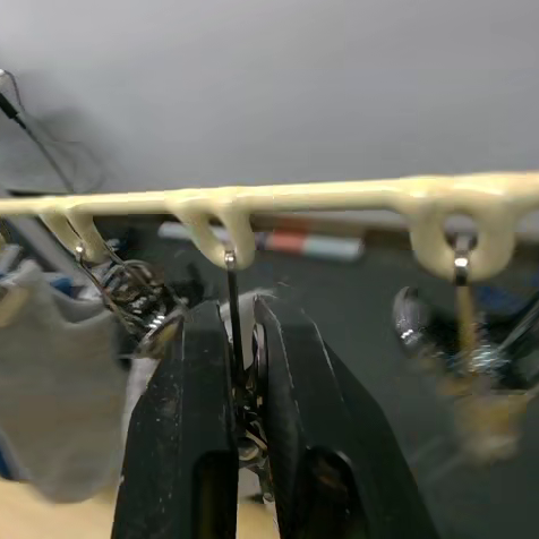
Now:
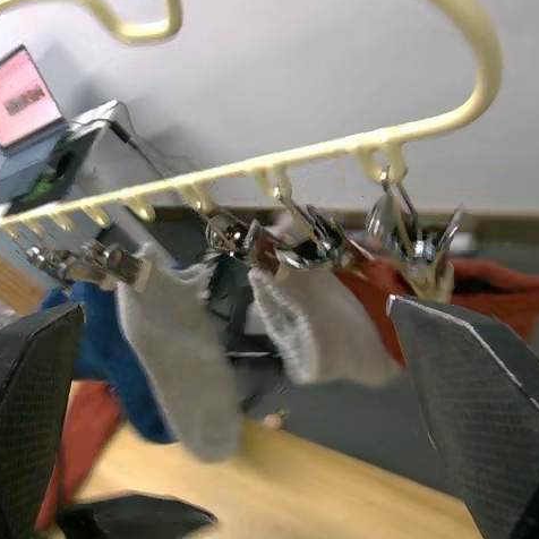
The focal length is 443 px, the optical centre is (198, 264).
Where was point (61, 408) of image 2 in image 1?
on the gripper
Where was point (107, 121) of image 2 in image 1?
out of view
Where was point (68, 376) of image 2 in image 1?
on the gripper
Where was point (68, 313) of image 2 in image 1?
on the gripper
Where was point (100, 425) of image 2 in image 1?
out of view
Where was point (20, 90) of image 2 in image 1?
out of view
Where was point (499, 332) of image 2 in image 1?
on the gripper
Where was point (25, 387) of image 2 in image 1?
on the gripper
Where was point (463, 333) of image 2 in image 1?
on the gripper
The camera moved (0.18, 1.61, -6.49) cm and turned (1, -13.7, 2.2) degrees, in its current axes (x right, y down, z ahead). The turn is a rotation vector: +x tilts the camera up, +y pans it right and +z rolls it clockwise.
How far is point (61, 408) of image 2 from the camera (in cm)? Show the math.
Same point in image 1: it moves with the camera, so can't triangulate
Estimated depth ≈ 8.9 cm
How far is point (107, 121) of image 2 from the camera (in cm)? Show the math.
Same point in image 1: out of view, so can't triangulate
Estimated depth ≈ 110.1 cm
